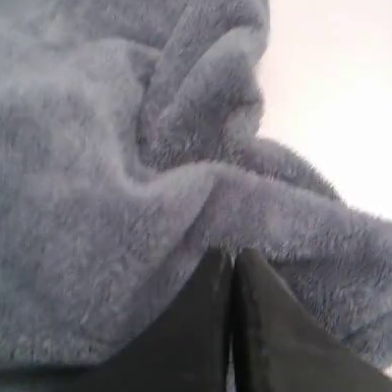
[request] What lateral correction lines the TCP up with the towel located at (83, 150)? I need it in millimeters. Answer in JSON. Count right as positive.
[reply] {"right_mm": -50}
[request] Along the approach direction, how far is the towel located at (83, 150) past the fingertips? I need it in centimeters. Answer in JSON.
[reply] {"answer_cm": 6}
